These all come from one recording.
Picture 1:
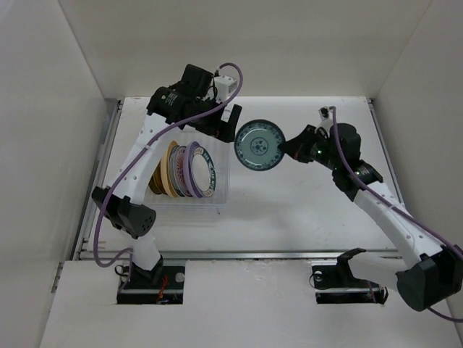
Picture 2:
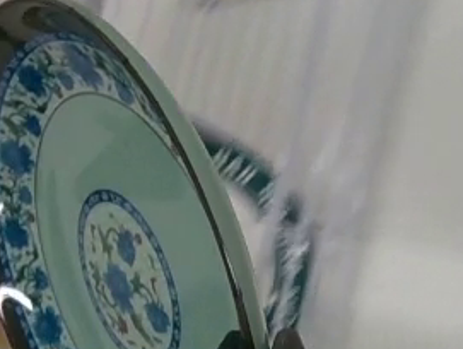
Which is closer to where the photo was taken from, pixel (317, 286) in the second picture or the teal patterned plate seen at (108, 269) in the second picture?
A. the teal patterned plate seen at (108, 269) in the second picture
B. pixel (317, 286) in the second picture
A
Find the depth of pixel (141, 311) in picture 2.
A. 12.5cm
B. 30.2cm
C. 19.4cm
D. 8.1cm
C
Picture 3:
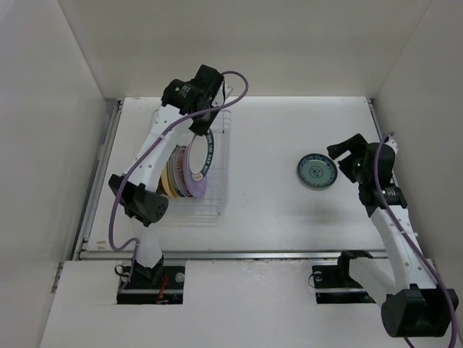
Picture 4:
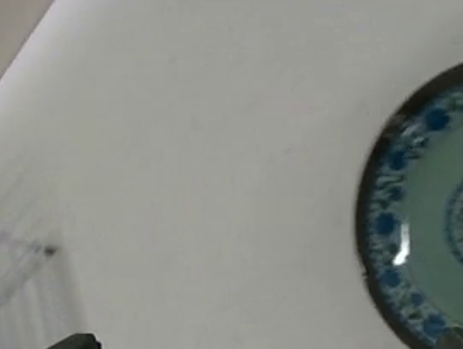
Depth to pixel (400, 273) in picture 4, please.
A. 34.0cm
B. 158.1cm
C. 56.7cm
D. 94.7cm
A
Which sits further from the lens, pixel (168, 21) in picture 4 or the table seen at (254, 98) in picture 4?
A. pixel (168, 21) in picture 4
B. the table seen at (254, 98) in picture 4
A
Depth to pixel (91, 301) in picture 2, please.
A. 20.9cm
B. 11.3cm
A
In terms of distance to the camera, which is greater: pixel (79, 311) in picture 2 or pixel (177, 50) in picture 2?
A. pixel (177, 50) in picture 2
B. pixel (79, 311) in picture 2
A
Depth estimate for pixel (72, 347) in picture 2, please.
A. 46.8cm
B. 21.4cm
B
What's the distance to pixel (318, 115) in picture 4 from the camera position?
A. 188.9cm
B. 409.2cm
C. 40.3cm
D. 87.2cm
C
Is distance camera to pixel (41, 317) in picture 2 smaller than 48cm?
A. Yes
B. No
A
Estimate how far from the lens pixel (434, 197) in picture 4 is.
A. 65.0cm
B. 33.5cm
B
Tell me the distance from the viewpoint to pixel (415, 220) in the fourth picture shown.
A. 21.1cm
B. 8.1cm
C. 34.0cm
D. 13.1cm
C
